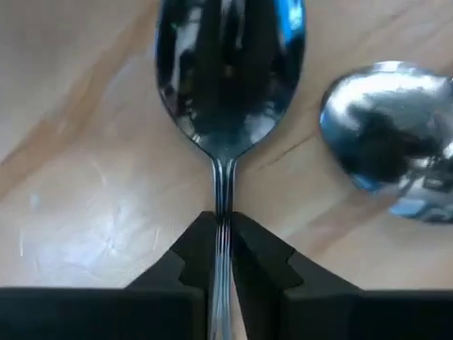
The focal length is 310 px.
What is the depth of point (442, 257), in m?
0.114
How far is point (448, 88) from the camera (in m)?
0.088
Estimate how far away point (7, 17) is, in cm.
8.8
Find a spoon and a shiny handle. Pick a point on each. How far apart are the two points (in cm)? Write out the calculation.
Spoon: pixel (407, 117), depth ≈ 9.0 cm
Shiny handle: pixel (226, 175), depth ≈ 9.9 cm
Offset across the image ≈ 5.5 cm
Depth offset = 9.9 − 9.0 = 0.9 cm
Straight-line distance = √(offset across the image² + depth offset²) = √(5.5² + 0.9²) = 5.6 cm
